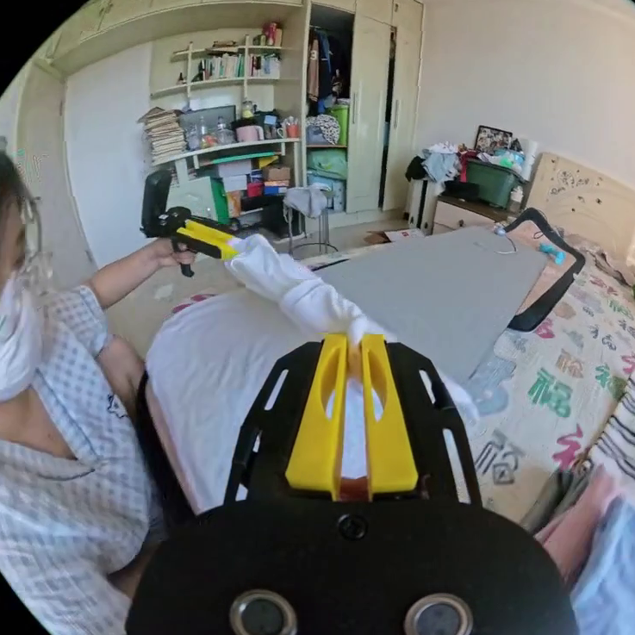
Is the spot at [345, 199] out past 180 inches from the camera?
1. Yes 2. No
2
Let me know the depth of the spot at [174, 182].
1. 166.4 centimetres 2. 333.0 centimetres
1
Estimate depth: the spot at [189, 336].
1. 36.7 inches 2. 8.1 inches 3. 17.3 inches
3
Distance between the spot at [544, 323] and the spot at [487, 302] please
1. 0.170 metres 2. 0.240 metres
1
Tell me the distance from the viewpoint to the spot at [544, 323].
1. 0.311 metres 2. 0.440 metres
2
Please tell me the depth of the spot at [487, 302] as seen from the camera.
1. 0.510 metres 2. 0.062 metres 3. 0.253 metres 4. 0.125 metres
1
